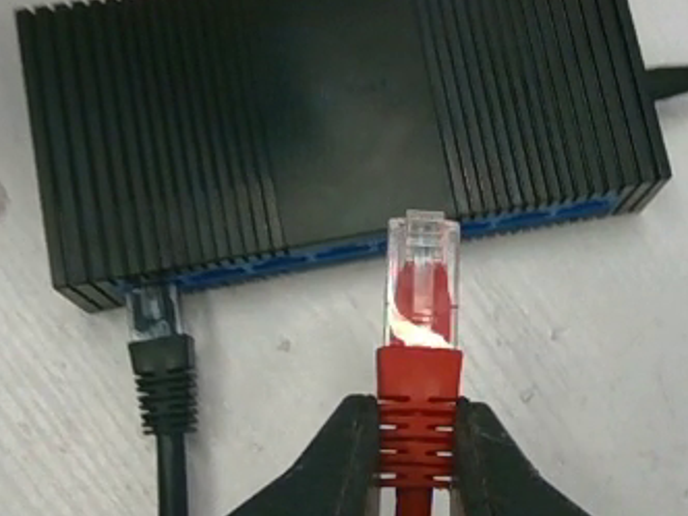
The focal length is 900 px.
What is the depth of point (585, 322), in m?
0.225
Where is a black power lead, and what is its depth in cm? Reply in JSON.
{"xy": [674, 81], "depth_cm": 22.1}
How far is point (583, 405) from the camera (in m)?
0.222
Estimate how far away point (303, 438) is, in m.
0.215
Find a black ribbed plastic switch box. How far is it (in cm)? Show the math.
Position in the image: (266, 110)
Edge pixels: (38, 162), (638, 75)
Size in pixels = √((638 - 38)² + (162 - 75)²) = 606 px
Actual size ≈ 13.6 cm
Depth = focal length · actual size / size in pixels = 900 · 13.6 / 606 = 20.2 cm
